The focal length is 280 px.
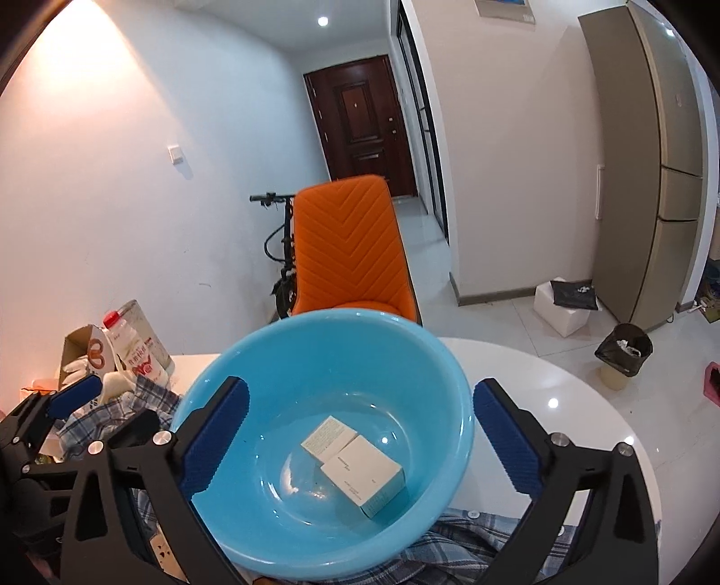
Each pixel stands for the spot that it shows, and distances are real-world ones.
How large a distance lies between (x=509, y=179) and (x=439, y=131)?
43.3 cm

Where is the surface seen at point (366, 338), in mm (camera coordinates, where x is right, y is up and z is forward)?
(10, -45, 331)

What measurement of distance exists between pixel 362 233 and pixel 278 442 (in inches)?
29.32

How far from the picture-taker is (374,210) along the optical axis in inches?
34.99

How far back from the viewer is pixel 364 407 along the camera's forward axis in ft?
1.13

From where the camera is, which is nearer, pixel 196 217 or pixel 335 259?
pixel 335 259

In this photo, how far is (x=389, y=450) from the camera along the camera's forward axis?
287mm

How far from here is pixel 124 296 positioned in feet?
2.50

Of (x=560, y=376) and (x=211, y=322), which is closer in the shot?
(x=560, y=376)

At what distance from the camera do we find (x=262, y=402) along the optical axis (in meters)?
0.34

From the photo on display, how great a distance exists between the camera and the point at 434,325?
5.041 ft

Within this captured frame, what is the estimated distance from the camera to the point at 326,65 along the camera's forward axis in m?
2.74

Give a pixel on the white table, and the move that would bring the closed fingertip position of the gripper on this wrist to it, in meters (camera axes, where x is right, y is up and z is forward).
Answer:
(540, 396), offset (0.240, -0.090, 0.164)

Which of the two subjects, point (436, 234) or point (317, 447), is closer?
point (317, 447)

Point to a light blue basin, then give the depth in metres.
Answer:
(315, 324), 0.351 metres

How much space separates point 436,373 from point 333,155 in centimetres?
400.0

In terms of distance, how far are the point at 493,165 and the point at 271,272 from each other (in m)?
1.59

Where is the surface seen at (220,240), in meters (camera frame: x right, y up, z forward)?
(-0.772, 0.337, 1.390)

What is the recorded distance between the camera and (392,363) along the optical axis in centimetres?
31.5
